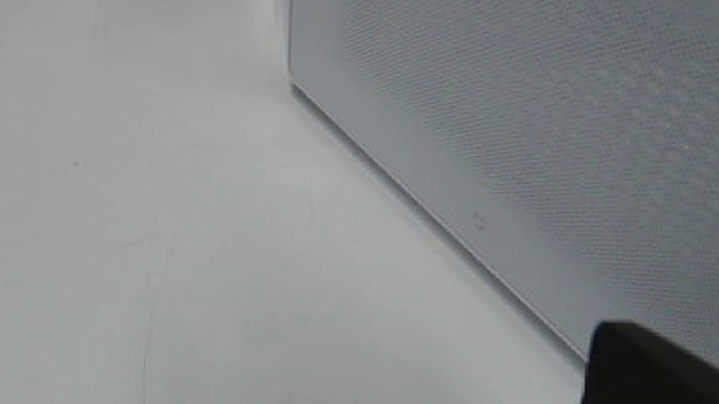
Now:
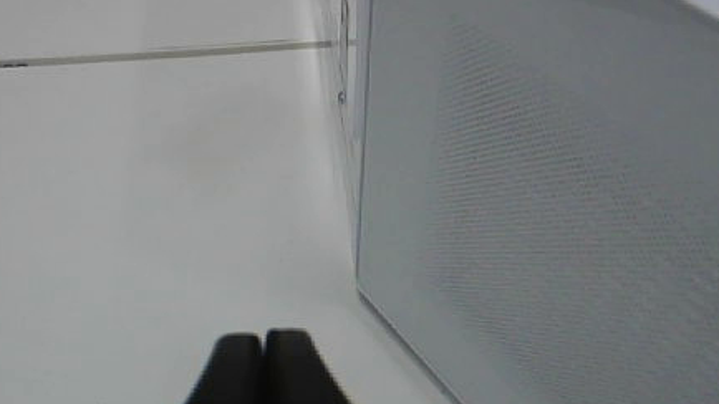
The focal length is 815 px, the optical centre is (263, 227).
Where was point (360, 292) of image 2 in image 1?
[291, 82]
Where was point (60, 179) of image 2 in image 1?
[37, 7]
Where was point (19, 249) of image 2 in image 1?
[3, 57]
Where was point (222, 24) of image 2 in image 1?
out of view
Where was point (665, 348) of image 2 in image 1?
[494, 33]
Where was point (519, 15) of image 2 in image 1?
out of view
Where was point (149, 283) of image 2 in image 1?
[116, 82]
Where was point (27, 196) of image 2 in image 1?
[9, 19]
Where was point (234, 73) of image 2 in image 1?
out of view
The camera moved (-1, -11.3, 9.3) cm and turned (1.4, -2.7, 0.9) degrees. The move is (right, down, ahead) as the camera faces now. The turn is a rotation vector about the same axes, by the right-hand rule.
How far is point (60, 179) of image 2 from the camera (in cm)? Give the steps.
Match in image 1: (37, 7)
Lens distortion: small
With the camera's turn undone = (37, 7) rotated by (-1.4, 2.7, -0.9) degrees = (76, 34)
Shift in y = 34 - 179 = -145 px
Pixels from centre = 34 - 227 = -193 px
Depth = (focal length × move down - pixels from centre × move ahead) / shift = (815 × (-11.3) - (-193) × 9.3) / (-145) = (-9209.5 - (-1794.9)) / (-145) = -7414.6 / (-145) = 51.1 cm
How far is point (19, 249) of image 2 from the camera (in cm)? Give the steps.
Match in image 1: (3, 57)
Lens distortion: small
With the camera's turn undone = (3, 57) rotated by (-1.4, 2.7, -0.9) degrees = (43, 84)
Shift in y = 84 - 249 = -165 px
Pixels from centre = 84 - 227 = -143 px
Depth = (focal length × move down - pixels from centre × move ahead) / shift = (815 × (-11.3) - (-143) × 9.3) / (-165) = (-9209.5 - (-1329.9)) / (-165) = -7879.6 / (-165) = 47.8 cm
